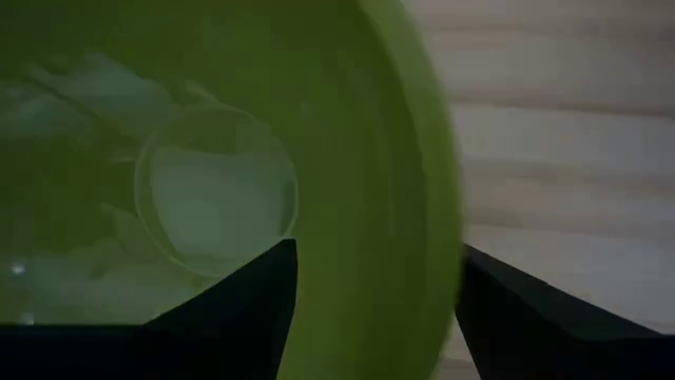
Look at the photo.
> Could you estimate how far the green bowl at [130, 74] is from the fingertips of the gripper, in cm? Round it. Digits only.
15
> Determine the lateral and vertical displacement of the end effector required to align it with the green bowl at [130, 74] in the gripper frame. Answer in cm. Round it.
left: 11, up: 5
